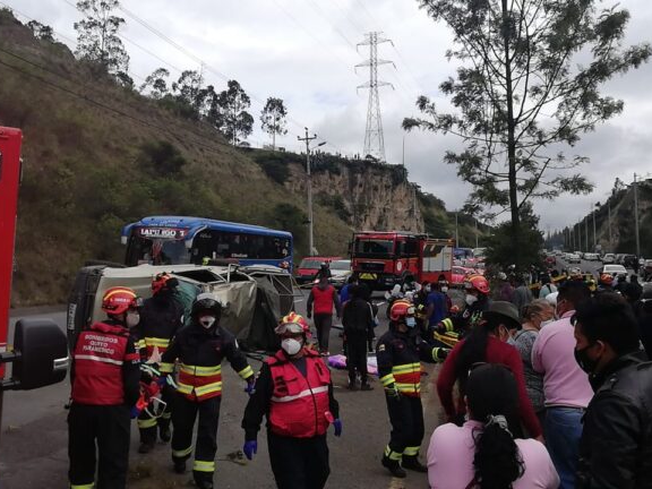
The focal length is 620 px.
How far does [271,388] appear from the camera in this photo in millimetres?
4305

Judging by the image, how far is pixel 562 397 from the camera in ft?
13.9

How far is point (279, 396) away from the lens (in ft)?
14.0

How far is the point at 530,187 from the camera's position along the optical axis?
1544cm

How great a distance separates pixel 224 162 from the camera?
61.6 m

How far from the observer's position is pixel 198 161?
56336mm

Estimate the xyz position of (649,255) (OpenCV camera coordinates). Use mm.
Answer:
(33071, 1104, 62826)

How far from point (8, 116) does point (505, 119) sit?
30.0 meters

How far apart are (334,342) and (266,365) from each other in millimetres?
10509

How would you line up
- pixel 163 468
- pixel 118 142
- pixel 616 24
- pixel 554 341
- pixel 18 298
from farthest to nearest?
1. pixel 118 142
2. pixel 18 298
3. pixel 616 24
4. pixel 163 468
5. pixel 554 341

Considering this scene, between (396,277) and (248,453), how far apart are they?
2287 cm

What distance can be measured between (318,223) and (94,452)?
59.9 metres

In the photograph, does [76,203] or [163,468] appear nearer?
[163,468]

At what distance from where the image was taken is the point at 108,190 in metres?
31.7

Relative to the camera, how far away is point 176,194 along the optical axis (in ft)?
127

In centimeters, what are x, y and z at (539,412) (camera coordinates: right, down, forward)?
(162, 127, 468)

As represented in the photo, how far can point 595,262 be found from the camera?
227 ft

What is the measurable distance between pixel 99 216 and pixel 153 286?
25.4 m

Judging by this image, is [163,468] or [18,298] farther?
[18,298]

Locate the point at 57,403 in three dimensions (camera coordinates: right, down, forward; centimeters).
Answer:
(-342, 203, 809)

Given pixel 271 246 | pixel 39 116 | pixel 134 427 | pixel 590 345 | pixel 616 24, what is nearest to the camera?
pixel 590 345

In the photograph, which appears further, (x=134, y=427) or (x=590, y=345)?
(x=134, y=427)

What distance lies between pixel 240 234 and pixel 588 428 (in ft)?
78.6
